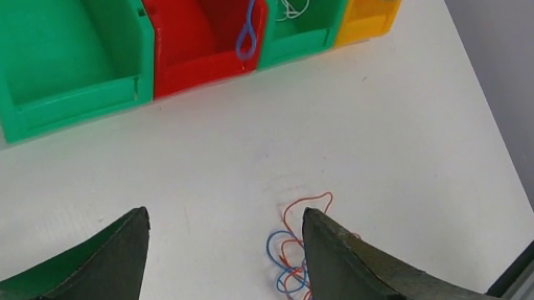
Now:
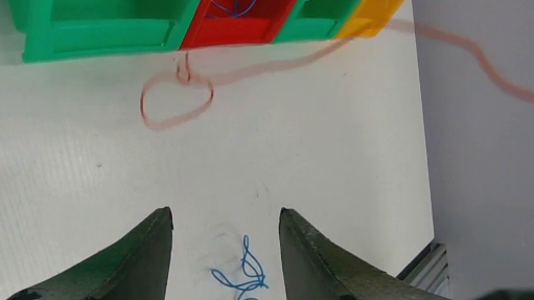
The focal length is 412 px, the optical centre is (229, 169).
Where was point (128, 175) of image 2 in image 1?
hidden
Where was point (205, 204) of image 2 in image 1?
[219, 238]
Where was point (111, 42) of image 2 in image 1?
[80, 109]
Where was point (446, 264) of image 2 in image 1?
out of view
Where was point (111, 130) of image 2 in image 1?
[106, 185]
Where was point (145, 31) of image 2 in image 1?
[111, 92]
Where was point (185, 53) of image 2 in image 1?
[171, 101]
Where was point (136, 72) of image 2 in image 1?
[123, 129]
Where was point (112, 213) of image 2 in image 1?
hidden
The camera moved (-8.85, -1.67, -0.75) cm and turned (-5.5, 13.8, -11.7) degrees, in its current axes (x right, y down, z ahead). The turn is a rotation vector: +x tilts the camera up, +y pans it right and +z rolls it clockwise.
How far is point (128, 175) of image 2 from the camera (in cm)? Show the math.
Match in image 1: hidden, so can't triangulate
Estimated depth ≈ 32.8 cm
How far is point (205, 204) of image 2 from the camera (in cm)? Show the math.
Match in image 1: (219, 238)
Lens distortion: small
Corrected for the turn = (219, 238) rotated by (5.5, -13.8, 11.7) degrees = (108, 186)
Disparity in x = 108 - 205 = -97 px
Pixels from centre = 108 - 229 = -121 px
Depth = (focal length · move right - pixels from centre · move ahead) / disparity = (412 · (-8.85) - (-121) · (-0.75)) / (-97) = (-3646.2 - 90.75) / (-97) = -3736.95 / (-97) = 38.5 cm
